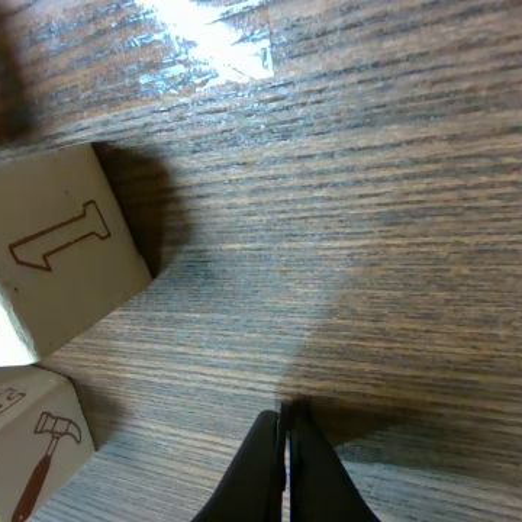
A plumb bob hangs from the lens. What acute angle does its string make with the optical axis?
39°
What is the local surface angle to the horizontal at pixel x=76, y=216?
89°
